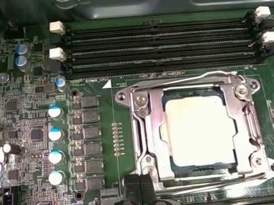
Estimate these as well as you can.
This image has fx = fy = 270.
What does the pale silver-grey square cpu at [200, 133] measure across? (in cm) -> 4.5
Checking: how far is the pale silver-grey square cpu at [200, 133] from my camera right now? (in cm) -> 17.2
